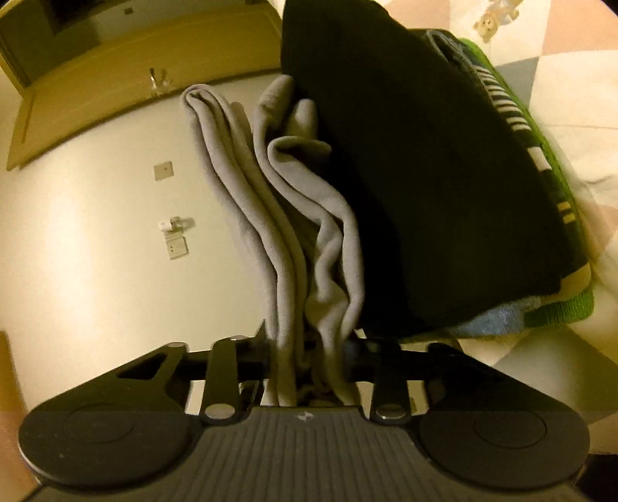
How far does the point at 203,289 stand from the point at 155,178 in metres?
0.577

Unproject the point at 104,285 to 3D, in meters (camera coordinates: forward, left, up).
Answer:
(1.057, 0.889, -0.111)

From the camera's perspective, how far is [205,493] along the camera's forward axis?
0.116ft

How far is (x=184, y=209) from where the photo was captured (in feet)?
3.860

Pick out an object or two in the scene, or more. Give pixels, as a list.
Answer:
- checked quilt (571, 116)
- black garment (425, 174)

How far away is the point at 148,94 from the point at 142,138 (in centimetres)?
26.3

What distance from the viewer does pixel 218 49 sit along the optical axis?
1.301 m

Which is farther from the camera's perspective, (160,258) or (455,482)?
(160,258)

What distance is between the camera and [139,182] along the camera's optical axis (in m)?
1.162

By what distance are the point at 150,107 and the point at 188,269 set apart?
0.953 meters

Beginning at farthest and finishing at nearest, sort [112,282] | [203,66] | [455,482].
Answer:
1. [203,66]
2. [112,282]
3. [455,482]

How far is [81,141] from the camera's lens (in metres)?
1.146

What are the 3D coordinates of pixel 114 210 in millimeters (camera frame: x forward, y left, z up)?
(1118, 883, 234)

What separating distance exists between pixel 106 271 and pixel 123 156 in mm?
579

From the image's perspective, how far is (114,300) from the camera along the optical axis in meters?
1.056

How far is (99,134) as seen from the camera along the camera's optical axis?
1169mm

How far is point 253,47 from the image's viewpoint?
1.346 meters

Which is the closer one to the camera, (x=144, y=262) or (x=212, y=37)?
(x=144, y=262)
